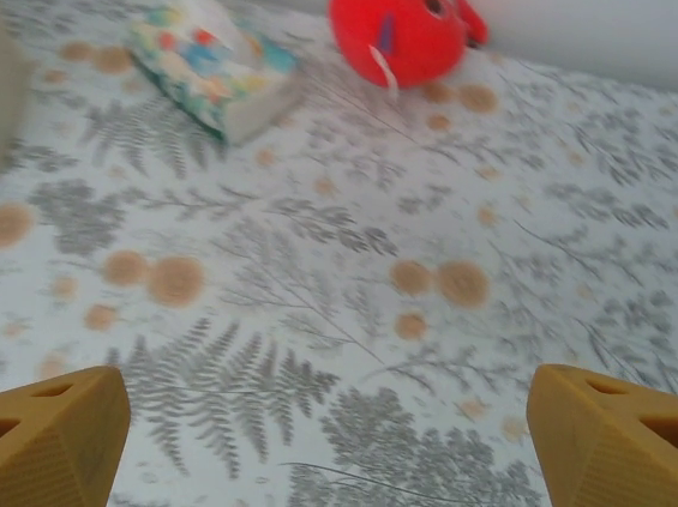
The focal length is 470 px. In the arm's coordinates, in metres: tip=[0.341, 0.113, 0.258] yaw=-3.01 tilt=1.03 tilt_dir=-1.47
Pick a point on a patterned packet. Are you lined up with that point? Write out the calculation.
Patterned packet: pixel (210, 58)
Going straight down, the gripper lands at: (311, 478)
Offset right in the picture ≈ -0.086 m
Offset up in the picture ≈ 0.297 m
Picture right, in the arm's axes = (cos(yaw), sin(yaw)) = (cos(-3.01), sin(-3.01)) = (-0.991, -0.131)
Picture up, in the arm's axes = (-sin(yaw), cos(yaw)) = (0.131, -0.991)
Move = offset right × picture right + offset up × picture up = -0.086 × (-0.991, -0.131) + 0.297 × (0.131, -0.991) = (0.124, -0.283) m
New position = tip + move = (0.341, 0.113) + (0.124, -0.283) = (0.465, -0.170) m
Distance to move = √(0.124² + (-0.283)²) = 0.309 m
Lined up (within 0.02 m)? 0.309 ≥ 0.02, so no
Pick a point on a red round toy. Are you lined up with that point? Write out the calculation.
Red round toy: pixel (402, 22)
Going straight down, the gripper lands at: (311, 478)
Offset right in the picture ≈ 0.069 m
Offset up in the picture ≈ 0.319 m
Picture right, in the arm's axes = (cos(yaw), sin(yaw)) = (cos(-3.01), sin(-3.01)) = (-0.991, -0.131)
Picture up, in the arm's axes = (-sin(yaw), cos(yaw)) = (0.131, -0.991)
Move = offset right × picture right + offset up × picture up = 0.069 × (-0.991, -0.131) + 0.319 × (0.131, -0.991) = (-0.027, -0.325) m
New position = tip + move = (0.341, 0.113) + (-0.027, -0.325) = (0.314, -0.212) m
Distance to move = √((-0.027)² + (-0.325)²) = 0.326 m
Lined up (within 0.02 m)? 0.326 ≥ 0.02, so no
